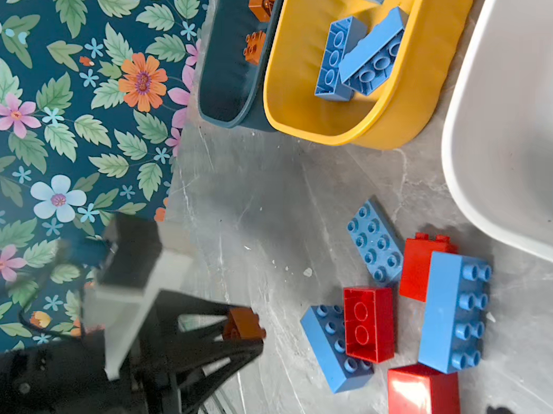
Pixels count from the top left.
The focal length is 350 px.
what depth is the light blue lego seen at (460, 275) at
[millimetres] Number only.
204

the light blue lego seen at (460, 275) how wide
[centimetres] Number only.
3.3

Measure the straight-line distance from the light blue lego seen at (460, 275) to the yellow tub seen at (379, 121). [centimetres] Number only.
10.2

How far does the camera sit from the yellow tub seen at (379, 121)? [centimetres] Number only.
23.1

